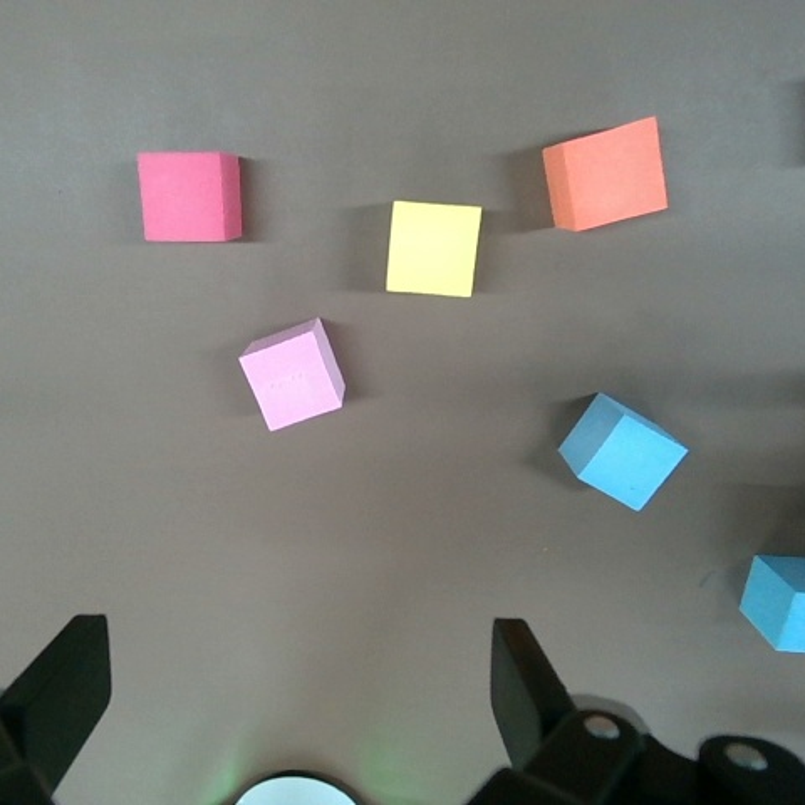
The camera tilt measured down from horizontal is 72°.
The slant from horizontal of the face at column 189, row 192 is 1°.
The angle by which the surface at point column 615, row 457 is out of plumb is 88°.
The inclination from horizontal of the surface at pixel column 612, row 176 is 0°.
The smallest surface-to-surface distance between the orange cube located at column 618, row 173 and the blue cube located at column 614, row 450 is 13.7 centimeters.
